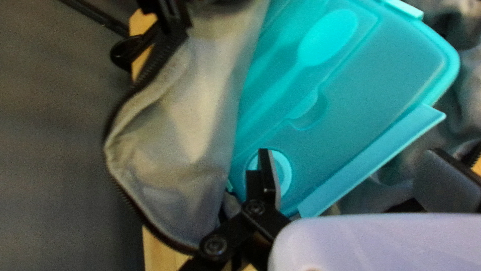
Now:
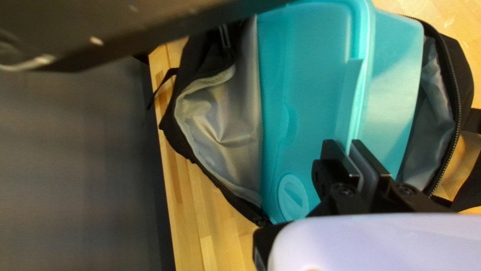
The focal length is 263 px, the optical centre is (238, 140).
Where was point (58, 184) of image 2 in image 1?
[15, 212]
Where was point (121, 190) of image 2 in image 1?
[96, 217]
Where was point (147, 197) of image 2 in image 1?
[128, 225]
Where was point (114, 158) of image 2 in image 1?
[90, 180]
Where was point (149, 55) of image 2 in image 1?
[133, 62]
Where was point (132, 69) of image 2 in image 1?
[117, 80]
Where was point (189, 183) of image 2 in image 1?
hidden
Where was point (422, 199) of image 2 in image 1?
on the gripper
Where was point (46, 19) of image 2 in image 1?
out of view
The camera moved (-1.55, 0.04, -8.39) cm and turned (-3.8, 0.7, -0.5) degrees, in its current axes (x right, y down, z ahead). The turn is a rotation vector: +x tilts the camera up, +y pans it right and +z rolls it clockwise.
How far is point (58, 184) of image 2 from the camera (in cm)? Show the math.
Match in image 1: (15, 212)
Lens distortion: small
With the camera's turn undone = (15, 212) rotated by (3.8, -0.7, 0.5) degrees = (12, 192)
Shift in x = 12 - 58 = -46 px
Pixels from centre = 12 - 238 = -226 px
Depth = (focal length * move right - pixels from centre * move ahead) / shift = (263 * (-1.55) - (-226) * (-8.39)) / (-46) = (-407.65 - 1896.14) / (-46) = -2303.79 / (-46) = 50.1 cm
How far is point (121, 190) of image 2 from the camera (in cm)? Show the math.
Match in image 1: (96, 217)
Lens distortion: small
With the camera's turn undone = (96, 217) rotated by (3.8, -0.7, 0.5) degrees = (94, 198)
Shift in x = 94 - 121 = -27 px
Pixels from centre = 94 - 238 = -144 px
Depth = (focal length * move right - pixels from centre * move ahead) / shift = (263 * (-1.55) - (-144) * (-8.39)) / (-27) = (-407.65 - 1208.16) / (-27) = -1615.81 / (-27) = 59.8 cm
